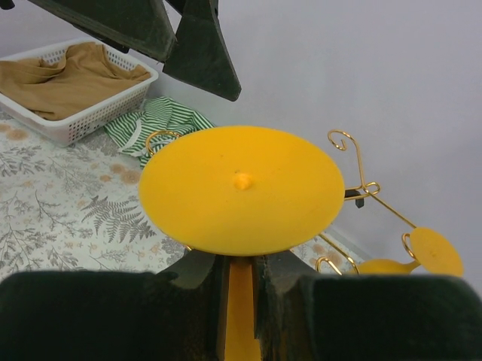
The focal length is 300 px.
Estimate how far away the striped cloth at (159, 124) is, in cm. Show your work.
Physical size ~ 22.3 cm
Opposite edges: (119, 148), (188, 108)
Size in the image = sqrt((188 - 119)**2 + (148 - 108)**2) = 80 px
Depth = focal length * physical size / size in the image = 300 * 22.3 / 80 = 83.6 cm
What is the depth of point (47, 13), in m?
0.73
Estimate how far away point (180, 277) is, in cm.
7.3
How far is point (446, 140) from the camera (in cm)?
50.8
